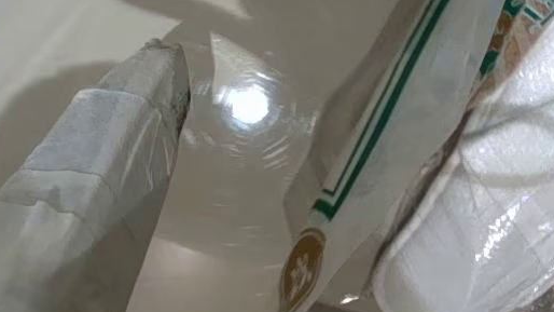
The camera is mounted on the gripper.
[request] What distance separates the surface at (235, 22) from the camera?
1. 361 mm
2. 617 mm
[reply] 1
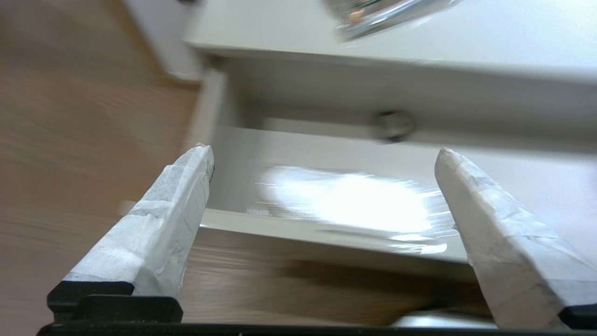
[request] What distance separates the surface at (502, 169) from the camera?
1. 522 mm
2. 906 mm
[reply] 1
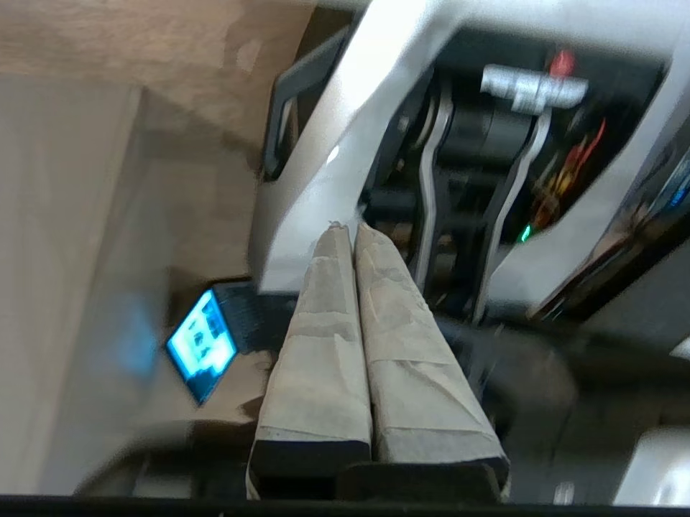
[request] What distance separates the surface at (474, 59) from the camera?
1. 134 mm
2. 920 mm
3. 484 mm
4. 254 mm
[reply] 3
